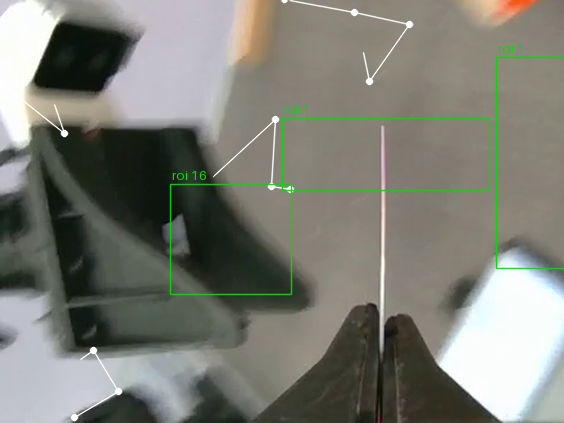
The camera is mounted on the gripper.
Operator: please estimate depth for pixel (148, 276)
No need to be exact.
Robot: 10 inches
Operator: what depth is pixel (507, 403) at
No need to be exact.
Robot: 14 inches
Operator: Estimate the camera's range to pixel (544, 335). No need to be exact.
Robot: 13 inches
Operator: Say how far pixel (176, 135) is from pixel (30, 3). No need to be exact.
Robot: 3 inches
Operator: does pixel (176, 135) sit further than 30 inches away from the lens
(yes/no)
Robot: No
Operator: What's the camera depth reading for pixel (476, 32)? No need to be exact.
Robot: 16 inches
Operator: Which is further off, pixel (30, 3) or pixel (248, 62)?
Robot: Pixel (248, 62)
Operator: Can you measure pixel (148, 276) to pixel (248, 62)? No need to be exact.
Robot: 17 inches
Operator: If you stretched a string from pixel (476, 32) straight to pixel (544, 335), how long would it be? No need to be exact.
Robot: 8 inches
